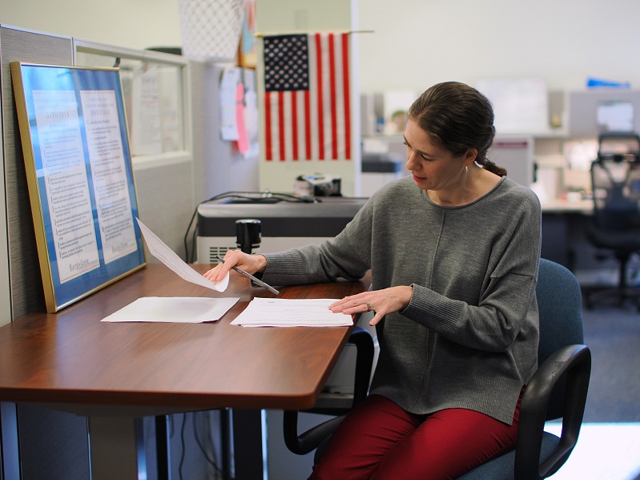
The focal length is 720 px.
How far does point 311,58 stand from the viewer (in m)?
2.80

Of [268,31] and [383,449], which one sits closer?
[383,449]

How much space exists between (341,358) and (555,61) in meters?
5.67

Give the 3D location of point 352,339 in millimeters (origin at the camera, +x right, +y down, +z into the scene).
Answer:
(71, 220, 1606)

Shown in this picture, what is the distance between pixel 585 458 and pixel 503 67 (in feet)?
16.1

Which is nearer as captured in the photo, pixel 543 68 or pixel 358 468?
pixel 358 468

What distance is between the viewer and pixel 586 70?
22.1 ft

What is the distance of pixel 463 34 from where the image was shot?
6.93 m

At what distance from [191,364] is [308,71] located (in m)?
1.90

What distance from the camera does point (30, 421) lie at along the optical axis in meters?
1.41

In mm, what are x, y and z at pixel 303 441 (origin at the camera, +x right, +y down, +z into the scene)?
(-35, 433, 1559)

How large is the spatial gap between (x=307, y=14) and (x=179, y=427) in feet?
5.31

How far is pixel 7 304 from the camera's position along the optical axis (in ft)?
4.43

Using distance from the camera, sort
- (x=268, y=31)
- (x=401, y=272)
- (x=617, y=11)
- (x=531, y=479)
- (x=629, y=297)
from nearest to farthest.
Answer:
(x=531, y=479) → (x=401, y=272) → (x=268, y=31) → (x=629, y=297) → (x=617, y=11)

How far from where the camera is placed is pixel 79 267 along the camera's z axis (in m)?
1.51

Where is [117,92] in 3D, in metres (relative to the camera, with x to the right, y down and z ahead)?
(-0.49, -0.36, 1.76)

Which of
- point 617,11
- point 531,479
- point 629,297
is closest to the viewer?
point 531,479

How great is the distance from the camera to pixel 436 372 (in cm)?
148

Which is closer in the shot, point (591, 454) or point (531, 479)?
point (531, 479)

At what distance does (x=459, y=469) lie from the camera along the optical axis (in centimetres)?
133

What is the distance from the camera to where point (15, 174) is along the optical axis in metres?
1.36

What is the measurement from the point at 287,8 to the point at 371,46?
14.6 ft

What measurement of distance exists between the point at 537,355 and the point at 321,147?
1.51m
